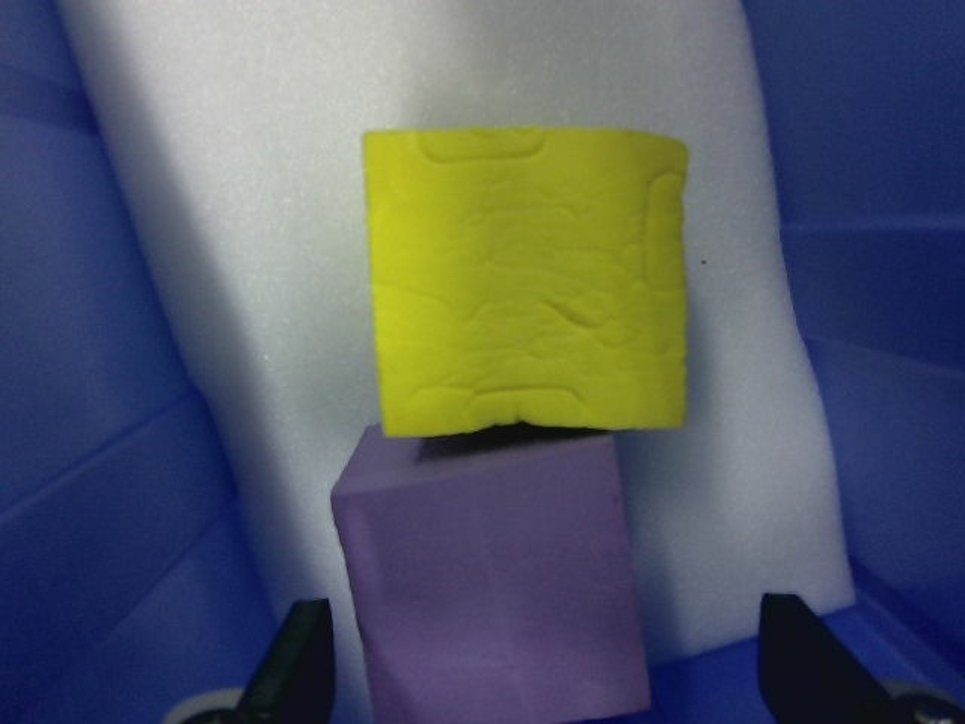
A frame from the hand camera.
Input: How wide does the yellow block at (528, 279) measure in cm? Digits only.
Output: 6.0
Input: If you stretched a string from the yellow block at (528, 279) straight to the purple block at (490, 581), how long would it be in cm? Digits only.
Output: 6.0
Input: Say the depth of the yellow block at (528, 279). (Unit: cm) Digits only.
Output: 13.1
